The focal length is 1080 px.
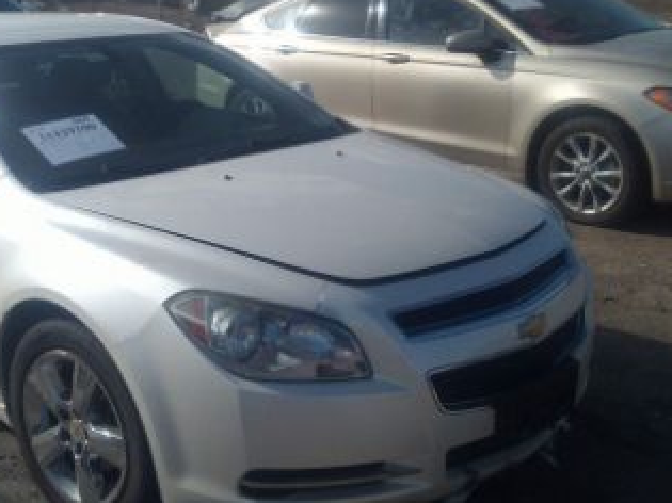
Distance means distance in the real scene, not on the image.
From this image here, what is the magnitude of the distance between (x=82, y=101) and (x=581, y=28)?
4.32m

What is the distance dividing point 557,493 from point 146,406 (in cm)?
150

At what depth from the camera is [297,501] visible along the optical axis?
9.99 ft

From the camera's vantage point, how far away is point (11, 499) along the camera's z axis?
12.3 feet

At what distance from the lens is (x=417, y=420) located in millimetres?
3001

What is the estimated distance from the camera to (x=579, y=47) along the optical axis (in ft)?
23.3

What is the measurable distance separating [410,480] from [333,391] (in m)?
0.36

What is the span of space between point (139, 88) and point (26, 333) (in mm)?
1310

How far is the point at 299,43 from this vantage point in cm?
827

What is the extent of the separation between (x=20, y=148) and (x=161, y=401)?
1242mm

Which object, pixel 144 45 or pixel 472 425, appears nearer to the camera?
pixel 472 425

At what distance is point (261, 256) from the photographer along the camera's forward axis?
315 centimetres

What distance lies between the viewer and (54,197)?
11.7ft

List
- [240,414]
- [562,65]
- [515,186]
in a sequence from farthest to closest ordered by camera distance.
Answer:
[562,65] > [515,186] > [240,414]

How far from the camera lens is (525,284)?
133 inches

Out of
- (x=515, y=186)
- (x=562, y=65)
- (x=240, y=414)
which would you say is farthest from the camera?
(x=562, y=65)

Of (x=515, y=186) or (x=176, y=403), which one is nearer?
(x=176, y=403)

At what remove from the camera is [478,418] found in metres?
3.12

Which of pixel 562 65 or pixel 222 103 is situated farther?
pixel 562 65

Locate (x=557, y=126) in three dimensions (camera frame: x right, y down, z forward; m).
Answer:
(1.39, -0.79, 6.96)

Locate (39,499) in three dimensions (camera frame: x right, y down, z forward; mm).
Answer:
(-1044, 876, 3752)

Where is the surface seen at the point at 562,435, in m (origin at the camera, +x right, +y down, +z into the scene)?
(0.82, 0.67, 4.04)

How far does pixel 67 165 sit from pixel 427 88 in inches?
164
